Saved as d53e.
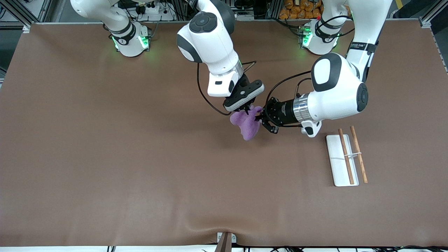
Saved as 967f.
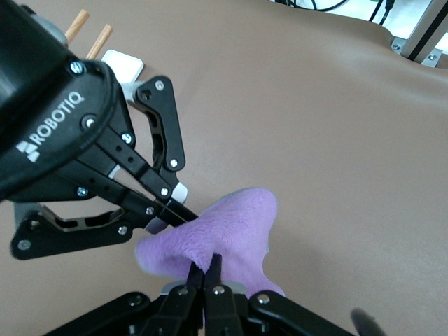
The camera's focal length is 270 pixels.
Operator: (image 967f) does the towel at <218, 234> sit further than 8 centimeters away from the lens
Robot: Yes
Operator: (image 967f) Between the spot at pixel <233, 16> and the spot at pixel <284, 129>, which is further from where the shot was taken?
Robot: The spot at pixel <233, 16>
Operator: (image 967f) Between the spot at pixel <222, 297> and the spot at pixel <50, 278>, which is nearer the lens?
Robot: The spot at pixel <222, 297>
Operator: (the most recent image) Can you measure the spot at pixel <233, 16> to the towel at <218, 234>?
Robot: 57.0 centimeters
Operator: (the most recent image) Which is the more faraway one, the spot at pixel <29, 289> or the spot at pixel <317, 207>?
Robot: The spot at pixel <29, 289>
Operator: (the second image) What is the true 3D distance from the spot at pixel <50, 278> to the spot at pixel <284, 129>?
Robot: 52.6 centimeters
